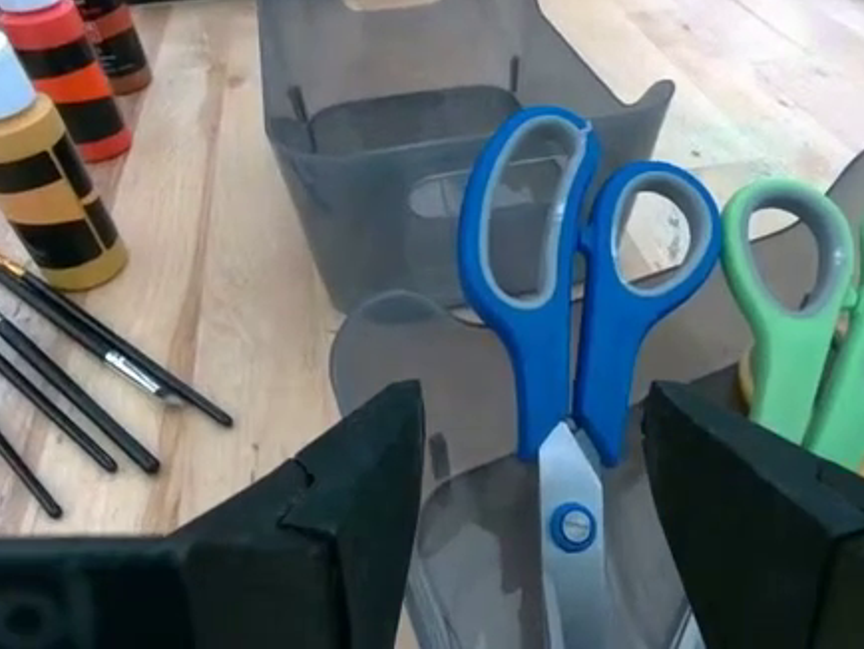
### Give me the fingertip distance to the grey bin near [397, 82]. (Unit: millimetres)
306 mm in a straight line.

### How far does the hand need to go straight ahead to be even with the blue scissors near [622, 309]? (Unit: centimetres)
Approximately 6.5 cm.

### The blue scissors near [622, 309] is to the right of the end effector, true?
Yes

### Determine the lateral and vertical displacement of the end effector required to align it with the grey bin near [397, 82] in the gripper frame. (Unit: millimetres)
The alignment correction needed for the grey bin near [397, 82] in the gripper's own frame is 53 mm to the left and 40 mm up.

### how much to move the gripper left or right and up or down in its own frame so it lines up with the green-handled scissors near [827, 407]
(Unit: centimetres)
Move the gripper 8.1 cm to the right and 2.9 cm down.

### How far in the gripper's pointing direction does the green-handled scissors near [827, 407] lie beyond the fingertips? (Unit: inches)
1.9 in.

